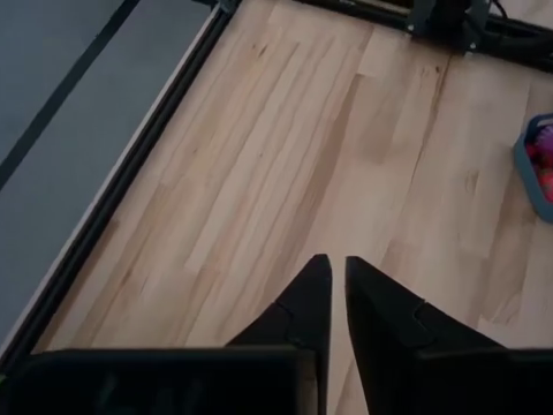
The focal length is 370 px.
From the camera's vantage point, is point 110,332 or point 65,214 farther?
point 65,214

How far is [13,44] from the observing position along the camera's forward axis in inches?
71.88

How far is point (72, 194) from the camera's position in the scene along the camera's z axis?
1528 millimetres

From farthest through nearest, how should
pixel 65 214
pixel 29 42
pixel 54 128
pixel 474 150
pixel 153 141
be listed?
pixel 29 42 > pixel 54 128 > pixel 65 214 > pixel 153 141 > pixel 474 150

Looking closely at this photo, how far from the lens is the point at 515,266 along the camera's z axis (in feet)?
1.594

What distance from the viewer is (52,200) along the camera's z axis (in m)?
1.529

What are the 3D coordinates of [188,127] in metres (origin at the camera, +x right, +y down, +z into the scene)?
(-0.139, -0.128, 0.607)

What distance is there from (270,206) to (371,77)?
0.280 metres

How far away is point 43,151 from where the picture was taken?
160.8 cm

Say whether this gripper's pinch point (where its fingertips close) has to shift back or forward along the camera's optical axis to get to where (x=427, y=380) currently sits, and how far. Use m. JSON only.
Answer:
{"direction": "back", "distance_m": 0.057}

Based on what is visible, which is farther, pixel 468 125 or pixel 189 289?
pixel 468 125

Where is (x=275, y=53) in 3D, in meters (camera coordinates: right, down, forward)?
(0.000, -0.265, 0.645)

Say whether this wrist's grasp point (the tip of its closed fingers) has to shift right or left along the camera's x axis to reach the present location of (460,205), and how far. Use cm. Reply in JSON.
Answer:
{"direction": "right", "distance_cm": 24.9}

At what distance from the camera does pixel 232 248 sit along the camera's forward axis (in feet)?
1.735

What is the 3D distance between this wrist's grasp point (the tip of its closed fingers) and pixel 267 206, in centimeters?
44.0

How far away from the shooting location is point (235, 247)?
1.736ft

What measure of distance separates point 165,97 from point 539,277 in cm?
61.6

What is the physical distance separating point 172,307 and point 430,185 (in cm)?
40.4

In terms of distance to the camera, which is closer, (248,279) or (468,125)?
(248,279)

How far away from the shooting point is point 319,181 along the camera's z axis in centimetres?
55.4

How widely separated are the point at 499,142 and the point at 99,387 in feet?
2.107

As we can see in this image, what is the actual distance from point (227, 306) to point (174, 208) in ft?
0.542

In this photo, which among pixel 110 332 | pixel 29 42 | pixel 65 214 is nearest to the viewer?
pixel 110 332

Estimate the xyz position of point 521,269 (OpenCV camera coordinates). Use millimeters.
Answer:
(336, 85, 485)

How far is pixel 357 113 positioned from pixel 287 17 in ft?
0.770

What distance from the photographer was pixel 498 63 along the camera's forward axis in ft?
1.978

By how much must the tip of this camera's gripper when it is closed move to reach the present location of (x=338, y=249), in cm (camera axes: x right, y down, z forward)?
(6.9, 3.9, 40.7)
